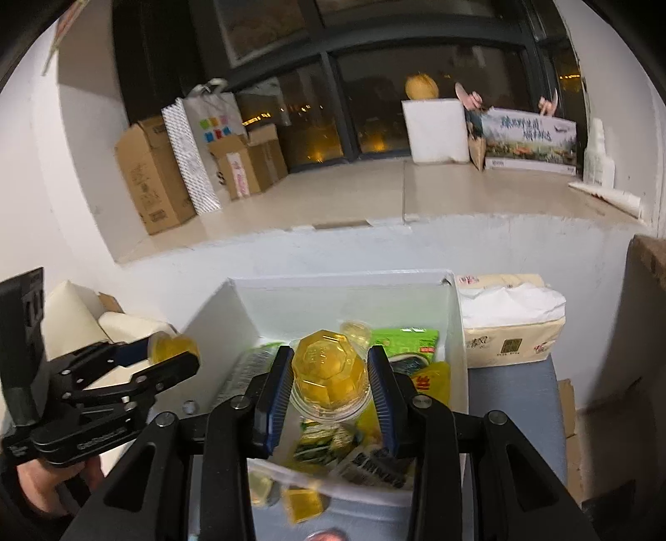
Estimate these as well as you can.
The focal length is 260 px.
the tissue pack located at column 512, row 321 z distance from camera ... 20.6 centimetres.
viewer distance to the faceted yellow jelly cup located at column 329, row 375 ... 10.1 centimetres.
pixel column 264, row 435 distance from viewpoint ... 6.7 centimetres.
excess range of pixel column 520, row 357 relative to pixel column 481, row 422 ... 16.8 centimetres.
